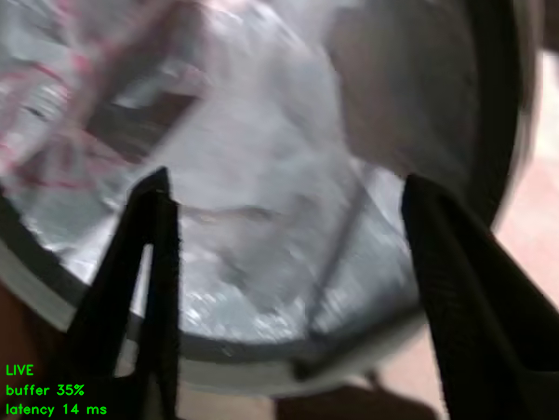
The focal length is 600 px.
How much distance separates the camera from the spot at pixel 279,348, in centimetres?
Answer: I'd say 25.6 centimetres.
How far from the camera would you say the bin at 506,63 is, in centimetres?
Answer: Somewhere near 18.1 centimetres.
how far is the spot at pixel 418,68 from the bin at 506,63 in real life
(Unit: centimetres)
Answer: The distance is about 3.0 centimetres.
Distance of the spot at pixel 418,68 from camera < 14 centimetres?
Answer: no
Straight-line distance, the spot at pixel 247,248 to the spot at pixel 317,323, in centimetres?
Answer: That's roughly 4.3 centimetres.
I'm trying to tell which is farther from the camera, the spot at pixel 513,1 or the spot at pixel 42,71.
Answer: The spot at pixel 42,71 is further away.
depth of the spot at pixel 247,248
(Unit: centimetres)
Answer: The camera is 25.8 centimetres from the spot at pixel 247,248.
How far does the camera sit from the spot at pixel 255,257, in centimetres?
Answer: Close to 25.8 centimetres.
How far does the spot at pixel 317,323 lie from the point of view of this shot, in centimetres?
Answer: It's roughly 24.8 centimetres from the lens.
